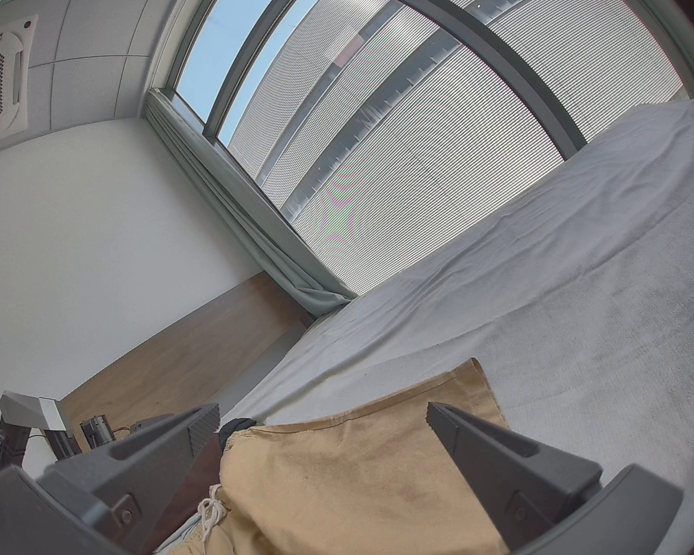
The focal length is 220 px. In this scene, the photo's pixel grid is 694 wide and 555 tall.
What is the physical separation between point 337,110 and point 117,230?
1.344m

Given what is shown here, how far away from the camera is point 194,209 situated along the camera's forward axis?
1276 mm

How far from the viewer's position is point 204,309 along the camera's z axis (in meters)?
1.000

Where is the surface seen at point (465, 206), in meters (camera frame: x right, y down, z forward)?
(0.525, -0.316, 0.925)

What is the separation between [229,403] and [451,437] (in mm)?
1079

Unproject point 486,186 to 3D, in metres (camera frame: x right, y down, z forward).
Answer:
(0.600, -0.391, 0.860)

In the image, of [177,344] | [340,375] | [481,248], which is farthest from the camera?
[177,344]

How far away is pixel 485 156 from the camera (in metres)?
0.818

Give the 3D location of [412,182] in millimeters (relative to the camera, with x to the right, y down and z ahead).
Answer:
(302, -429, 977)

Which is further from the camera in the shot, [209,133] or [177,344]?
[209,133]

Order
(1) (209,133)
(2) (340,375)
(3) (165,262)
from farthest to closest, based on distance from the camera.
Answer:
1. (1) (209,133)
2. (3) (165,262)
3. (2) (340,375)

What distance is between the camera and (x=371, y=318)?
0.717 meters

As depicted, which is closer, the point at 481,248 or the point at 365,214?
the point at 481,248

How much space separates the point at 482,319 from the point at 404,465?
23.2 cm

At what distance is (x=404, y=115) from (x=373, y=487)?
3.904 ft

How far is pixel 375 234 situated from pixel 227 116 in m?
1.372

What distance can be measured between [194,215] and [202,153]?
16.62 inches

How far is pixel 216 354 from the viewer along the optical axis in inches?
36.19

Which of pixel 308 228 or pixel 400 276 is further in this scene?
pixel 308 228

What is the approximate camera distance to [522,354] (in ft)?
0.670

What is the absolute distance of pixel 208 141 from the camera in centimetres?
123.0

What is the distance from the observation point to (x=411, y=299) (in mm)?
610

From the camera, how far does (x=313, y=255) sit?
4.043 ft
